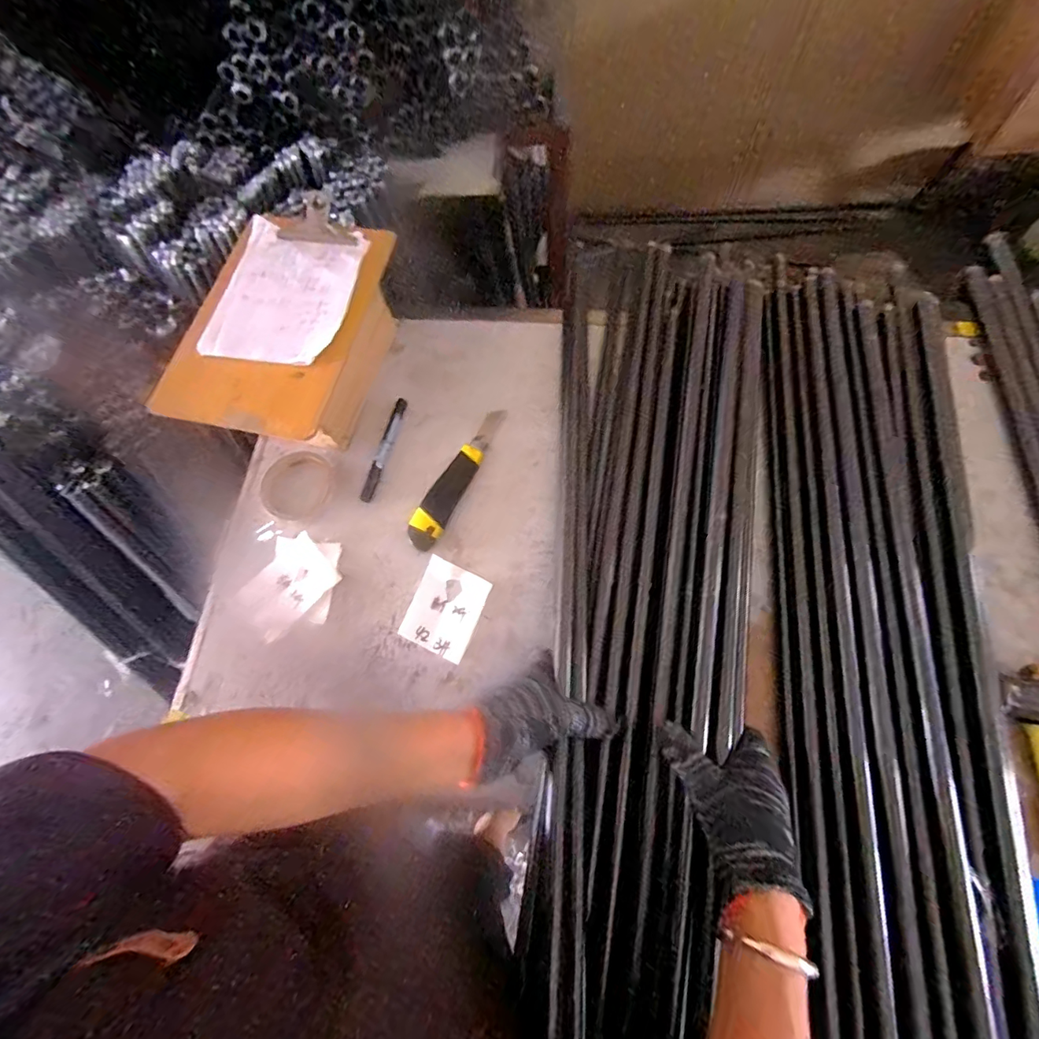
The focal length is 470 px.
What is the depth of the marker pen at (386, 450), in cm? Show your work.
Edge pixels: (403, 398), (364, 502)
Real size across the view ≈ 14.0 cm
Size in the image = √((403 − 364)² + (502 − 398)²) = 111 px
Distance from the camera = focal length × real size ÷ size in the image = 470 × 14.0 ÷ 111 = 59.3 cm
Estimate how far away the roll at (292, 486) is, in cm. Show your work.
Edge pixels: (259, 486), (333, 486)
Real size across the view ≈ 9.0 cm
Size in the image = 333 − 259 = 74 px
Distance from the camera = focal length × real size ÷ size in the image = 470 × 9.0 ÷ 74 = 57.2 cm
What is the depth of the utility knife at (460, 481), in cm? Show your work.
Edge pixels: (494, 410), (416, 549)
Real size across the view ≈ 19.7 cm
Size in the image = √((494 − 416)² + (549 − 410)²) = 159 px
Distance from the camera = focal length × real size ÷ size in the image = 470 × 19.7 ÷ 159 = 58.2 cm
